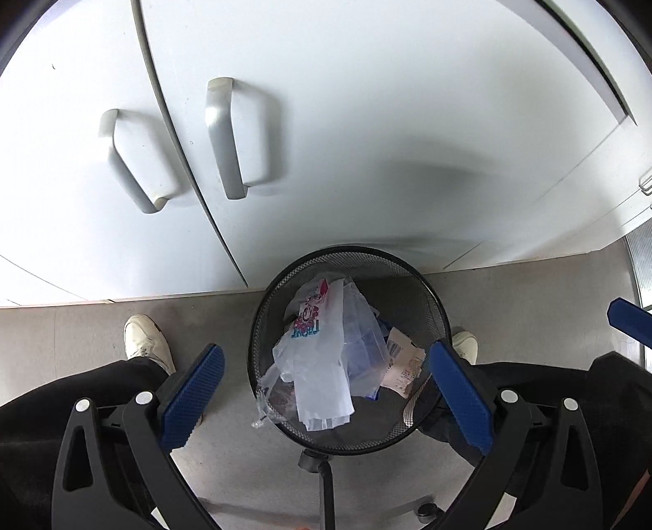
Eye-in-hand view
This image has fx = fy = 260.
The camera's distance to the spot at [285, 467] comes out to 44.6 cm.
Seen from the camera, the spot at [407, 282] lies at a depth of 35.1 cm.
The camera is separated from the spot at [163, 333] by 48.5 cm.
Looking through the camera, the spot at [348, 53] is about 9.8 cm away.
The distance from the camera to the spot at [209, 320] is 51.3 cm.
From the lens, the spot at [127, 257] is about 29.5 cm away.
